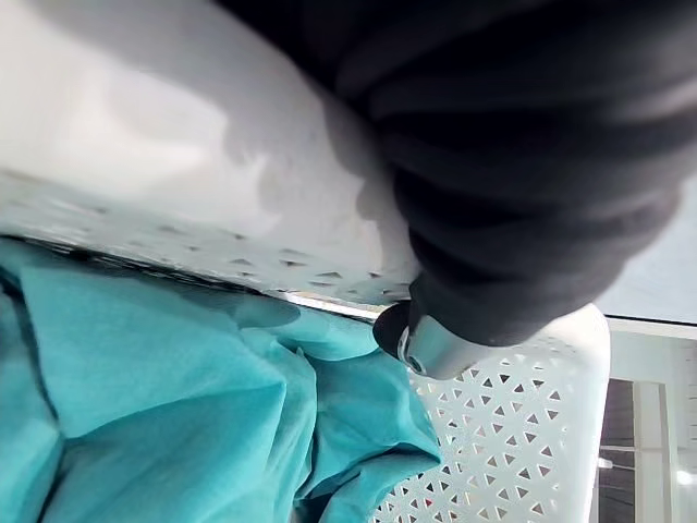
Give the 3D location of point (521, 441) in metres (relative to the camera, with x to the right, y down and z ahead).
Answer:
(0.093, 0.096, 0.187)

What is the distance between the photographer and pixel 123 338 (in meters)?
0.092

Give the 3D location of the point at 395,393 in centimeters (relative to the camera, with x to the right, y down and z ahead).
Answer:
(2.0, 6.4, 17.3)

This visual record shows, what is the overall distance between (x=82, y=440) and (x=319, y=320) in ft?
0.266

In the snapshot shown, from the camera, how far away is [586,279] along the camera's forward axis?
0.063 metres

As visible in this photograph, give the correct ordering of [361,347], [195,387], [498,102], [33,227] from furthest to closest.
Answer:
1. [361,347]
2. [195,387]
3. [33,227]
4. [498,102]

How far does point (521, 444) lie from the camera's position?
187mm

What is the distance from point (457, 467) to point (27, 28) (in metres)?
0.246

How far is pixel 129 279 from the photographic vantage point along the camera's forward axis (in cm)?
9.9

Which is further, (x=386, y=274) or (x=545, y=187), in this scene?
(x=386, y=274)

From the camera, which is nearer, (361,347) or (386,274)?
(386,274)

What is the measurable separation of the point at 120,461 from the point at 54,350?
0.120ft

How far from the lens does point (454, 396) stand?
0.695 feet

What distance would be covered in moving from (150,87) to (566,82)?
0.172 ft

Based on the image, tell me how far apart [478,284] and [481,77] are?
0.126 ft

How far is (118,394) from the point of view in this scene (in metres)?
0.092

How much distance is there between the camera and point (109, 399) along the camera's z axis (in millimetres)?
91

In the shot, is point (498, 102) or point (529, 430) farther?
point (529, 430)

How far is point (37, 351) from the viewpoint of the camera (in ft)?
0.285

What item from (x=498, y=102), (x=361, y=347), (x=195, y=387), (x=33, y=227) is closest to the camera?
(x=498, y=102)

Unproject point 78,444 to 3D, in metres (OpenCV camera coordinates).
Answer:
(-0.078, 0.048, 0.092)

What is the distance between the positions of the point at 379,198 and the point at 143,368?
0.082 meters

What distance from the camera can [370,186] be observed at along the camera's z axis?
2.61 inches
